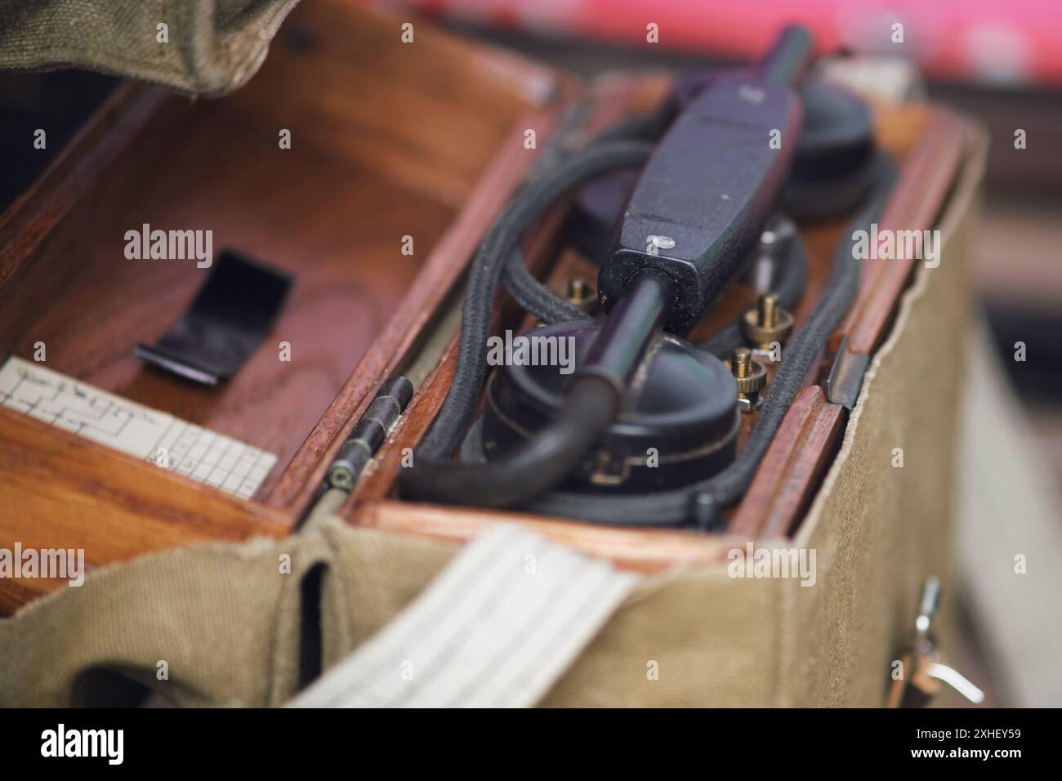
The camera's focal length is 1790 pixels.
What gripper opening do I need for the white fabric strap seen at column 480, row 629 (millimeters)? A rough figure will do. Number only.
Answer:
45
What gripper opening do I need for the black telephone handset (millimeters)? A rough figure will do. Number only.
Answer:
47
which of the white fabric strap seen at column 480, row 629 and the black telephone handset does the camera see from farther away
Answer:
black telephone handset
